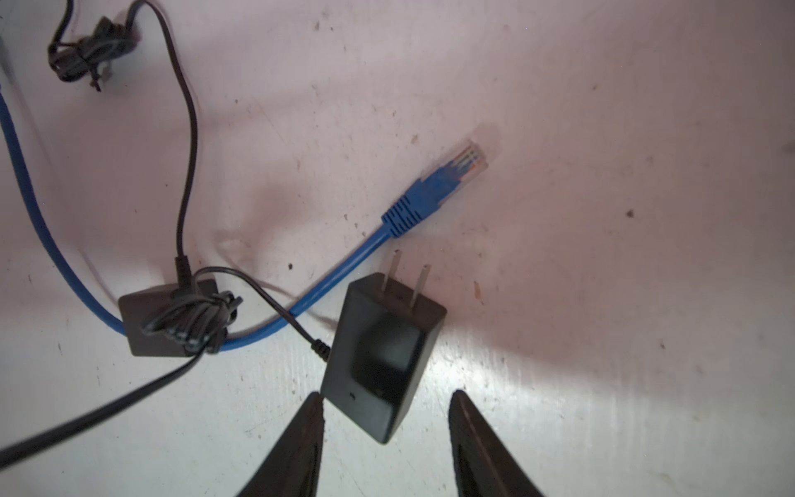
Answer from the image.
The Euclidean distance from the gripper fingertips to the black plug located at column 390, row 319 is 2.7 centimetres.
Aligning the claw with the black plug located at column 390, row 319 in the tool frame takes 0.4 centimetres to the right and 2.3 centimetres up.
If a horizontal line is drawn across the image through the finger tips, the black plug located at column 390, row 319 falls above it.
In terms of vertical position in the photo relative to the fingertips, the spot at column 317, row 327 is further up.
